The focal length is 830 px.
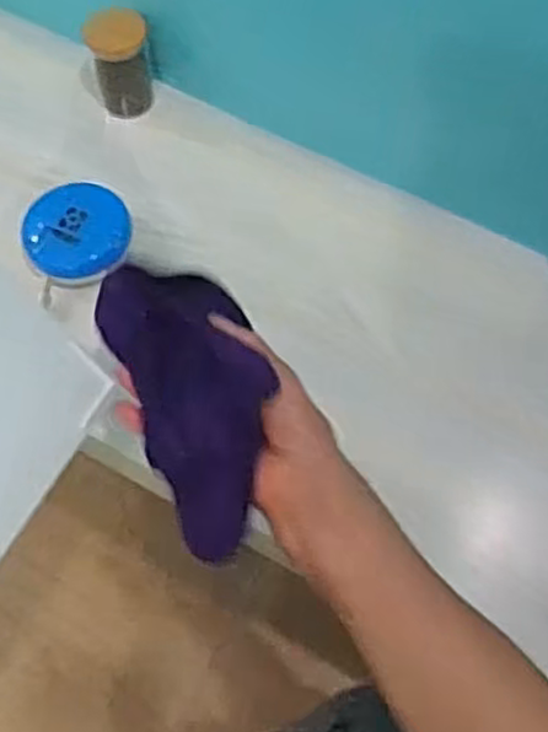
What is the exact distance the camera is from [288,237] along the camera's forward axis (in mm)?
859

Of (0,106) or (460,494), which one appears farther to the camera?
(0,106)

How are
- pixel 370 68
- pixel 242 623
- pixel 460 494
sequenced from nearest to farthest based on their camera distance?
pixel 460 494
pixel 370 68
pixel 242 623

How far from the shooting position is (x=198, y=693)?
1349 mm

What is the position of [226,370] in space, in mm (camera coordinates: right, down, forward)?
(-27, 1, 496)

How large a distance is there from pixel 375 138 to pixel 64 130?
340mm

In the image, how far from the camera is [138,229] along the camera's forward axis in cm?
86.4

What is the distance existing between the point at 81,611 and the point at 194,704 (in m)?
0.228

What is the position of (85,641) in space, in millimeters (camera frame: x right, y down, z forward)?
(-292, 424, 1387)

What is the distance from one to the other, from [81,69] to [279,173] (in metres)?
0.259

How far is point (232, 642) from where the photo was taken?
53.44 inches

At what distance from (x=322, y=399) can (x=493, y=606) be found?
23.7cm

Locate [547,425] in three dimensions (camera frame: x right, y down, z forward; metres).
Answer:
(0.252, 0.054, 0.766)

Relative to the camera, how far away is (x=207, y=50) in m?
0.914

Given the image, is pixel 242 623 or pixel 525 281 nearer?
pixel 525 281

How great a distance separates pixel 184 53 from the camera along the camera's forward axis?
0.917m

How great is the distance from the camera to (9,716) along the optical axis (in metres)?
1.352

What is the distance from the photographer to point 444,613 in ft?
1.484

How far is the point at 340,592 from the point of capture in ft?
1.526

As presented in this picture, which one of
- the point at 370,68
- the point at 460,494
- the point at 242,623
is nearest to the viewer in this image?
the point at 460,494

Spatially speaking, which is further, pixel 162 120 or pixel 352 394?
pixel 162 120

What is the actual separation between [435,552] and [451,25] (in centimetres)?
52.8

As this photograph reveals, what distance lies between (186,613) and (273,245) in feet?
2.441
